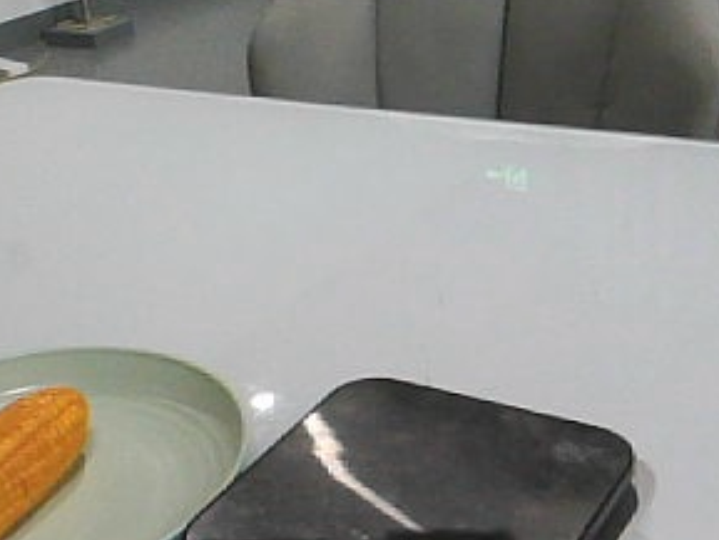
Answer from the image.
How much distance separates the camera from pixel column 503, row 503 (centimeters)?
45.3 centimeters
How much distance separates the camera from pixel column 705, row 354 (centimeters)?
61.9 centimeters
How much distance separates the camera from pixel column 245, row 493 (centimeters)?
46.9 centimeters
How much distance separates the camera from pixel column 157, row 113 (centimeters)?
106.7 centimeters
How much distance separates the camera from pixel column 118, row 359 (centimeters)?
60.4 centimeters
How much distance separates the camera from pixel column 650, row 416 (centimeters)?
57.0 centimeters
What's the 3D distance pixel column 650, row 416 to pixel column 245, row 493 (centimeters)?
20.6 centimeters
